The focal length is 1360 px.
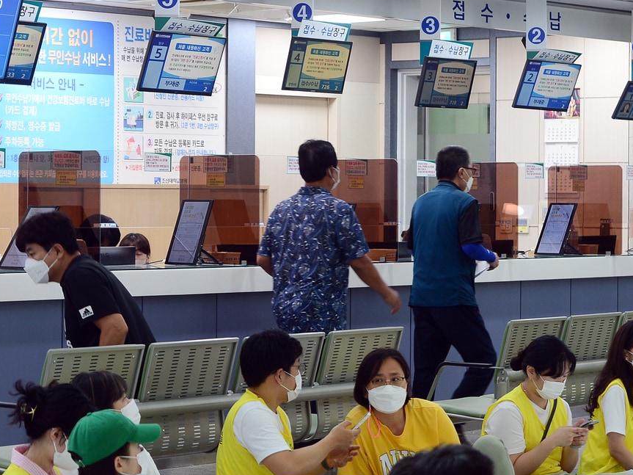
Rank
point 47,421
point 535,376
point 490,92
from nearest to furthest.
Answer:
1. point 47,421
2. point 535,376
3. point 490,92

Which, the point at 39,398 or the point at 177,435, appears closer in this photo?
the point at 39,398

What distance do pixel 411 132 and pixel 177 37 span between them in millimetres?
5892

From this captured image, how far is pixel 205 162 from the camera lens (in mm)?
7670

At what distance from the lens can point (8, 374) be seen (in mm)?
6401

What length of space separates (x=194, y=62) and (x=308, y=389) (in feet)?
10.1

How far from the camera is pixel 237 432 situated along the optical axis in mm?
4179

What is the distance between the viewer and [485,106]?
519 inches

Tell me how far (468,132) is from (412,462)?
10689mm

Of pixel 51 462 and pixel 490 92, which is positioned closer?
pixel 51 462

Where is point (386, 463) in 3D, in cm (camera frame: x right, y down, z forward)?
(23, 75, 452)

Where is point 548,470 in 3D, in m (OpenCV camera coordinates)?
(0.86, 0.86, 5.05)

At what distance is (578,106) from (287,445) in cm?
923

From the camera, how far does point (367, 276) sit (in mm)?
6272

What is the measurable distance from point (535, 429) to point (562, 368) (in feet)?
0.81

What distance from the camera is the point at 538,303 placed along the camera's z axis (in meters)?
8.83

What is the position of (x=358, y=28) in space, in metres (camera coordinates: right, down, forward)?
(0.40, -2.02, 13.13)

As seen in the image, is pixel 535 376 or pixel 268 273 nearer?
pixel 535 376

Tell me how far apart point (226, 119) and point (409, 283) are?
4.05 metres

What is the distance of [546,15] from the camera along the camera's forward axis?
9.58 m

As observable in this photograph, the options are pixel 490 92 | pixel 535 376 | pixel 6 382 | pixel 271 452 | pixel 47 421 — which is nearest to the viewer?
pixel 47 421

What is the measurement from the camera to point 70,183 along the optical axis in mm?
7005

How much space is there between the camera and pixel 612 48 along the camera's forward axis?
12.6 metres
